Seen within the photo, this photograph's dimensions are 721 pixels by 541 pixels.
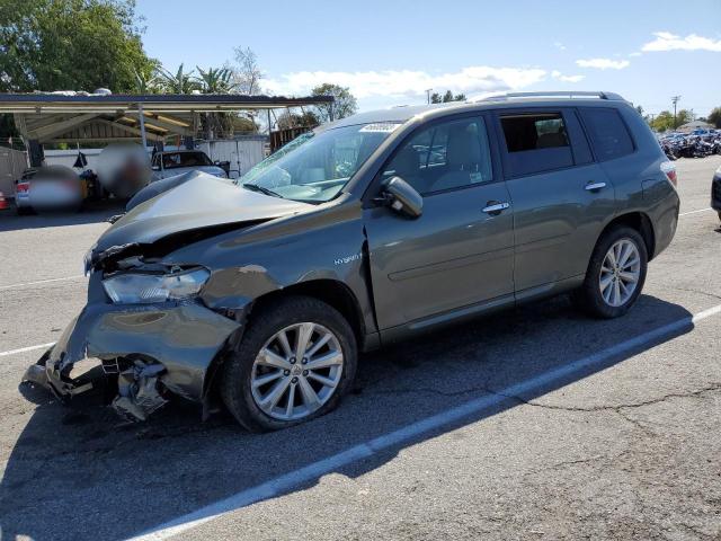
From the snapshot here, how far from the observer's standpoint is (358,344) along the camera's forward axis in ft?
12.7

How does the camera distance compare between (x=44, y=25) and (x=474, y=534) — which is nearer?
(x=474, y=534)

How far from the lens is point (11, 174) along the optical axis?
75.5 ft

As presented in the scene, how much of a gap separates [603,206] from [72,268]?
23.7 ft

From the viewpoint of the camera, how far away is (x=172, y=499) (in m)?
2.87

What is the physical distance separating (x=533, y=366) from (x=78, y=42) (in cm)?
4001

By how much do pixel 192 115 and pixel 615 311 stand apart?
24.5 metres

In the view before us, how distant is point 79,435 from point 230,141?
23.0 metres

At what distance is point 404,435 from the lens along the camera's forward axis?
3396 millimetres

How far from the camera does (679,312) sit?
535cm

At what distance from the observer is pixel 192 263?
3.15m

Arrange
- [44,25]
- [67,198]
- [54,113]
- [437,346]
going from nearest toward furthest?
[437,346] → [67,198] → [54,113] → [44,25]

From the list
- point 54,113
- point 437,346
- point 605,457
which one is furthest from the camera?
point 54,113

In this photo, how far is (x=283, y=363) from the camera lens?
11.3 feet

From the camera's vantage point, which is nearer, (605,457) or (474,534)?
(474,534)

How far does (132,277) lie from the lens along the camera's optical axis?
126 inches

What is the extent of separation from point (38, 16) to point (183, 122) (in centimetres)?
1633

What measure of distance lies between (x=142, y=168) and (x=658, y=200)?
16917 millimetres

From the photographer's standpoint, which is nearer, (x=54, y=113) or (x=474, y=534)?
(x=474, y=534)

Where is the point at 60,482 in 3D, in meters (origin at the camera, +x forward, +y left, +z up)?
(3.05, 1.53, -1.08)

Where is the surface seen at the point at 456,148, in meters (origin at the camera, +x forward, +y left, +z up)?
(4.24, -0.68, 0.86)

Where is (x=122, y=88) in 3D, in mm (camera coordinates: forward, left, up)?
(38406, 15266, 11657)

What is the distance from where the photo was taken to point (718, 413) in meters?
3.52
